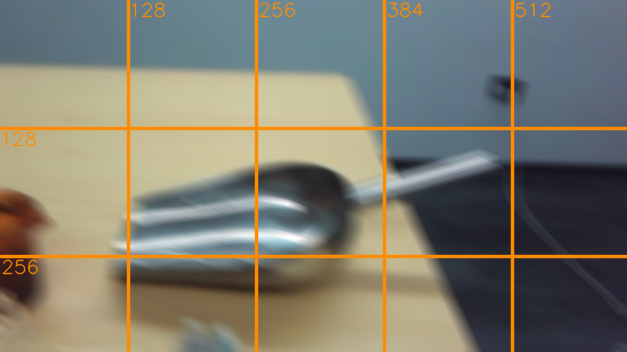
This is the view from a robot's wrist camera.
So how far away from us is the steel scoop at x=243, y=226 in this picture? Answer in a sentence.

From the viewpoint of this photo, the steel scoop at x=243, y=226 is 39.2 cm away.

